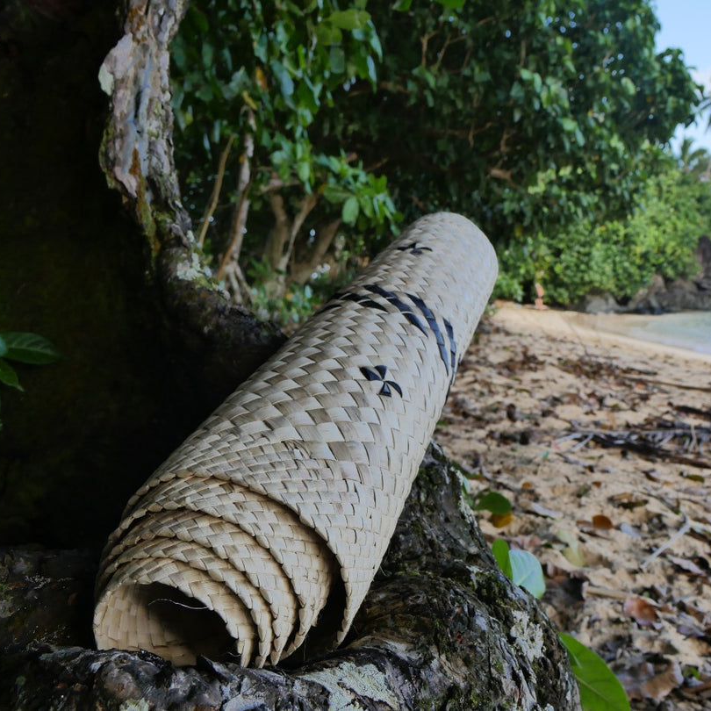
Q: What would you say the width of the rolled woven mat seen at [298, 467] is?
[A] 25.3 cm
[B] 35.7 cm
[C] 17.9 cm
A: [C] 17.9 cm
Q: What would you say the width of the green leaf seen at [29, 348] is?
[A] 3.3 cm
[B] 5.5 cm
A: [A] 3.3 cm
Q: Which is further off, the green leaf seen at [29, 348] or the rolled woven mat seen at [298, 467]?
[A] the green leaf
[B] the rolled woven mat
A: [A] the green leaf
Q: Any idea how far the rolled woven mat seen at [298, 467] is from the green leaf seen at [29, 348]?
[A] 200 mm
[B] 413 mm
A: [B] 413 mm
